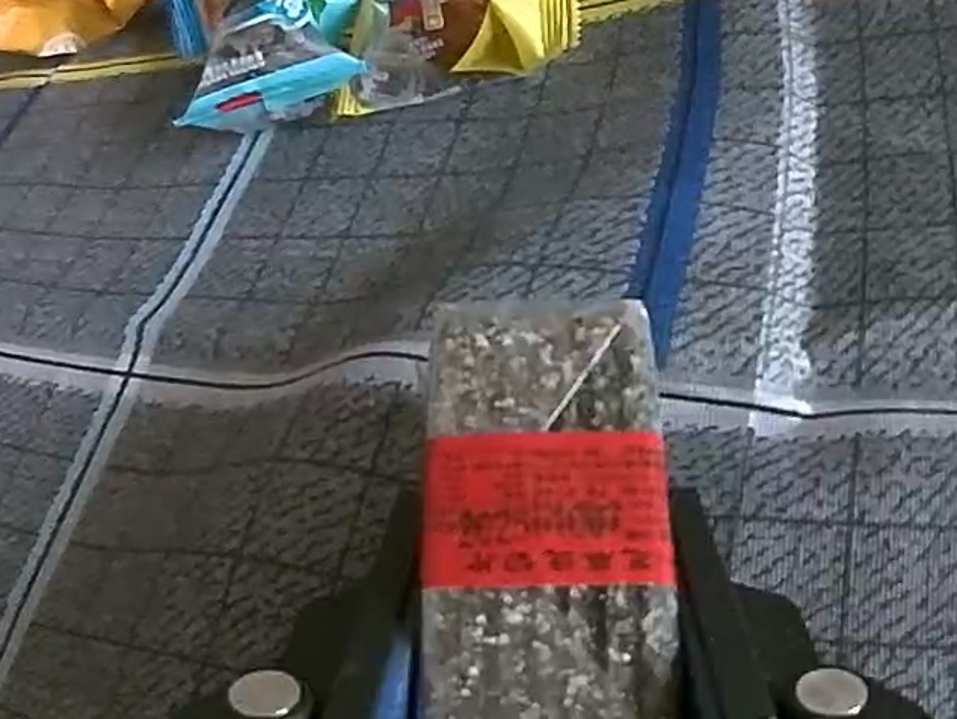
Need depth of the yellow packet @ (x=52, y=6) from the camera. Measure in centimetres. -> about 25.6 cm
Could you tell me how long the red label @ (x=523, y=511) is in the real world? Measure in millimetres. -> about 26 mm
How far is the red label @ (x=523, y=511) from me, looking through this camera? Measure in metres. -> about 0.099 m
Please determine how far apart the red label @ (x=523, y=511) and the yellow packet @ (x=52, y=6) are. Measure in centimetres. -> about 24.4 cm
